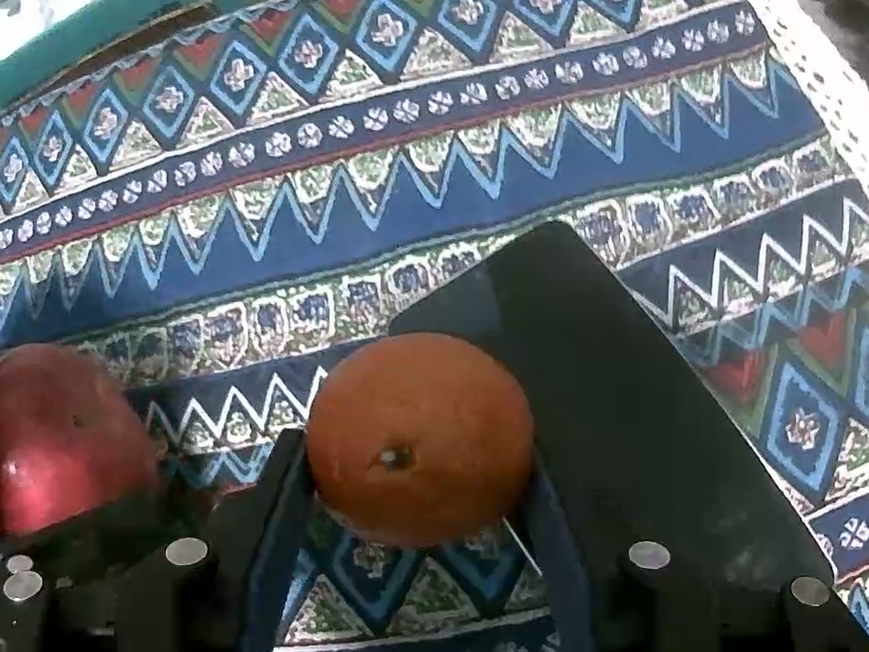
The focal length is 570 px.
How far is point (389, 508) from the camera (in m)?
0.094
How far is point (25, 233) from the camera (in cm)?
23.7
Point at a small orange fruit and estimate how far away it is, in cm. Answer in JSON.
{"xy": [421, 426], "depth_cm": 9.4}
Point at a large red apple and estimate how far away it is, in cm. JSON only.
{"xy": [50, 442], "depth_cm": 13.8}
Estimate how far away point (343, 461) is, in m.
0.097
